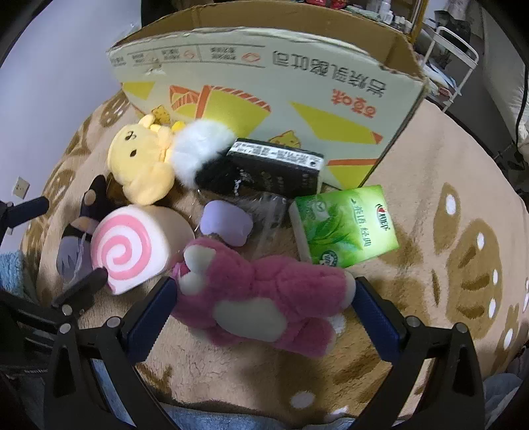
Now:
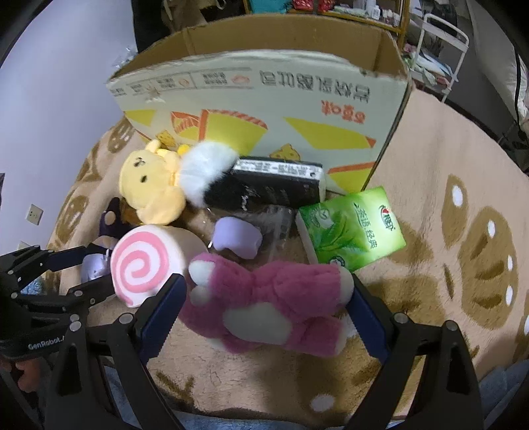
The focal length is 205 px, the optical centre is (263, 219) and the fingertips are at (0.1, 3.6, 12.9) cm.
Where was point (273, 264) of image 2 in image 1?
[276, 259]
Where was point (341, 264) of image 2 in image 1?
[334, 259]
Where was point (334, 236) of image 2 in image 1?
[329, 231]
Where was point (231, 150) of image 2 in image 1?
[229, 131]
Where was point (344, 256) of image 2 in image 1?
[337, 251]
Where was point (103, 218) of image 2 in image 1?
[84, 197]
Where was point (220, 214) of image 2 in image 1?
[210, 197]
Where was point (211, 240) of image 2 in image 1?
[198, 224]
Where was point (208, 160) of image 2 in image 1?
[204, 139]
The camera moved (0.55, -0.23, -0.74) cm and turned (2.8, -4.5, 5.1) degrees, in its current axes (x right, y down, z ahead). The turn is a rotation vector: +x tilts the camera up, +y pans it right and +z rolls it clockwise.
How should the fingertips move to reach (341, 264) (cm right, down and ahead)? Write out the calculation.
Match in image 1: (334, 259)
Lens distortion: small
Corrected for the turn = (334, 259) rotated by (-2.8, 4.5, -5.1) degrees = (357, 263)
Disparity in x = 357 - 341 = 16 px
Pixels from centre = 357 - 263 = 94 px
Depth = (focal length * move right - pixels from centre * move ahead) / disparity = (205 * 0.55 - 94 * (-0.74)) / 16 = (112.75 - (-69.56)) / 16 = 182.31 / 16 = 11.4 cm
Right of the camera: about 4.7 cm
Down from the camera: about 2.7 cm
From the fingertips = (right, down, depth) - fingertips = (4.7, 2.7, 11.4) - (0.1, 3.6, 12.9) = (4.6, -0.9, -1.5) cm
Between the fingers? maybe
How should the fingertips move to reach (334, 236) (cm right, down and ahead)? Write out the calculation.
Match in image 1: (329, 231)
Lens distortion: small
Corrected for the turn = (329, 231) rotated by (-2.8, 4.5, -5.1) degrees = (349, 235)
Disparity in x = 349 - 334 = 15 px
Pixels from centre = 349 - 263 = 86 px
Depth = (focal length * move right - pixels from centre * move ahead) / disparity = (205 * 0.55 - 86 * (-0.74)) / 15 = (112.75 - (-63.64)) / 15 = 176.39 / 15 = 11.8 cm
Right of the camera: about 4.3 cm
Down from the camera: about 1.1 cm
From the fingertips = (right, down, depth) - fingertips = (4.3, 1.1, 11.8) - (0.1, 3.6, 12.9) = (4.2, -2.5, -1.1) cm
Between the fingers? no
